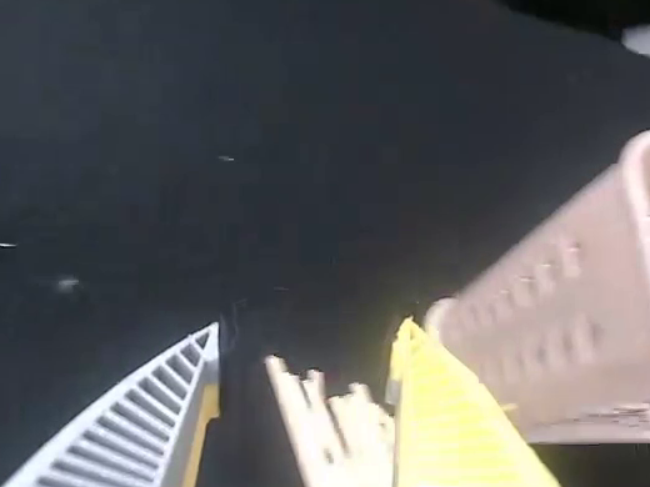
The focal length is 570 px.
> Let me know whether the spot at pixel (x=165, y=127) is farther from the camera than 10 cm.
Yes.
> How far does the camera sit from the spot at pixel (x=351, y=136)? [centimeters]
The camera is 34.1 cm from the spot at pixel (x=351, y=136).
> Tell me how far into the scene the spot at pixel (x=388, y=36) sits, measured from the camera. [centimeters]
Looks like 37.5 cm.
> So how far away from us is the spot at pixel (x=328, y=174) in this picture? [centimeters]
Close to 32.8 cm.
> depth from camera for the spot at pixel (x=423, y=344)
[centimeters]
Around 13.1 cm.
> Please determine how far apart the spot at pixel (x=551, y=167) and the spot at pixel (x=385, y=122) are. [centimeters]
Estimated: 10.5 cm.
